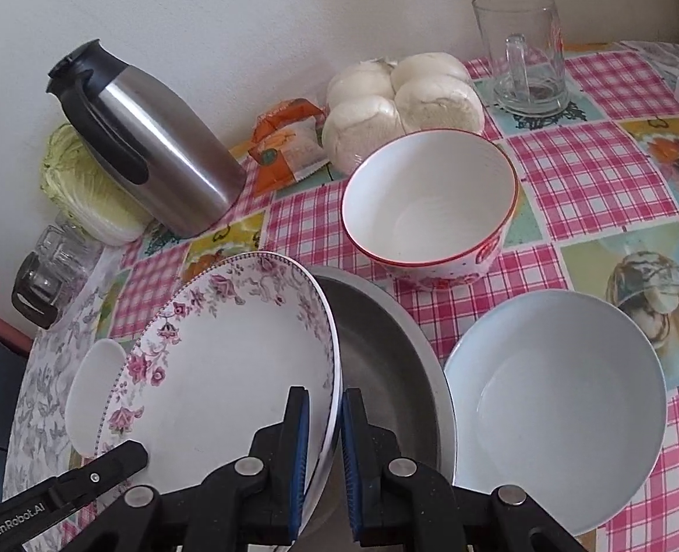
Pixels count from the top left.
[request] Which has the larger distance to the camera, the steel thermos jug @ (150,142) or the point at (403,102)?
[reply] steel thermos jug @ (150,142)
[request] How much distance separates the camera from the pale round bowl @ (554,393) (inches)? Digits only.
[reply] 6.1
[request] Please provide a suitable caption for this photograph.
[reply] A robotic gripper holds a patterned plate above a table set with bowls and other kitchen items.
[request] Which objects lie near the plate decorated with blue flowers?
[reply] The flowers on the plate are pink rather than blue, and a metal basin and white bowls lie near it.
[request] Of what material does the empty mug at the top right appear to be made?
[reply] Clear glass
